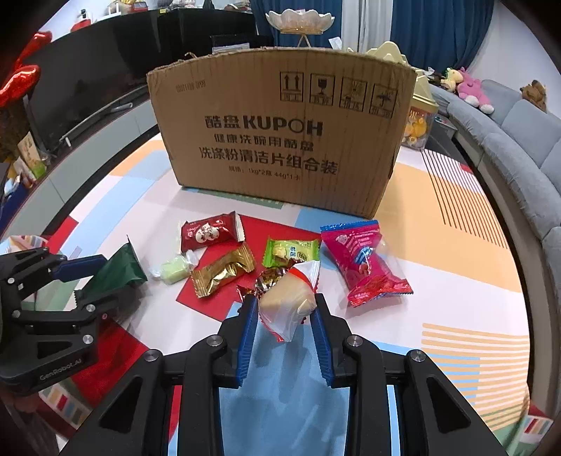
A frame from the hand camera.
Please tell me the depth of the gold packet at (x=222, y=274) as seen from the camera. Tell me briefly.
It's about 161 millimetres away.
Given the patterned tablecloth at (x=455, y=245) and the pink bag at (x=363, y=261), return the one closer to the camera. Tell me briefly.
the pink bag
For this photo, is the cardboard box at (x=280, y=140) or the point at (x=133, y=239) closer to the camera? Tell me briefly.
The closer one is the cardboard box at (x=280, y=140).
The point at (x=141, y=171) is how far from the camera? Tell me briefly.
About 287 millimetres.
the depth at the point at (x=324, y=222)? Tell me briefly.
205 millimetres from the camera.
